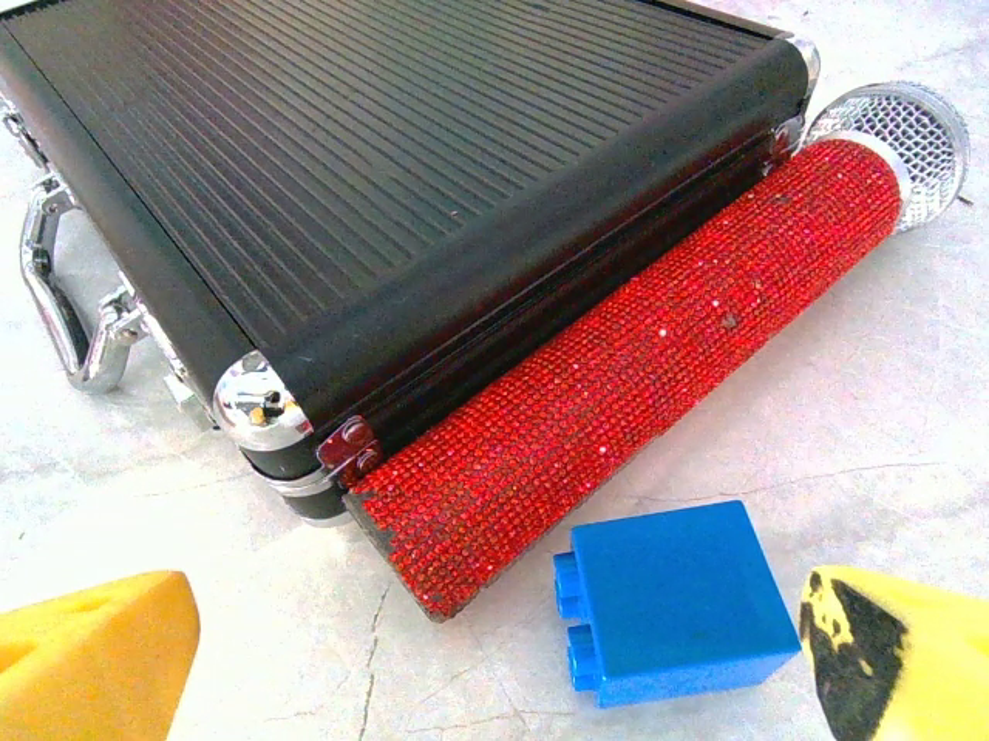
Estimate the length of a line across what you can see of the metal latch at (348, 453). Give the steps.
Physical span ≈ 1.3 cm
Edge pixels: (329, 470), (373, 433)
Apparent span = √((373 − 329)² + (470 − 433)²) = 57 px
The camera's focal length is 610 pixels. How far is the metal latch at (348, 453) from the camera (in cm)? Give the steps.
Depth = focal length × physical span ÷ apparent span = 610 × 1.3 ÷ 57 = 13.9 cm
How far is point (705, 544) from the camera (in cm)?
12.7
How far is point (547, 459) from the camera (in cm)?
14.1
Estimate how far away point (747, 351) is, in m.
0.167
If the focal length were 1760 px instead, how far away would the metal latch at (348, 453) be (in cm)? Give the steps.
Depth = focal length × physical span ÷ apparent span = 1760 × 1.3 ÷ 57 = 40.1 cm
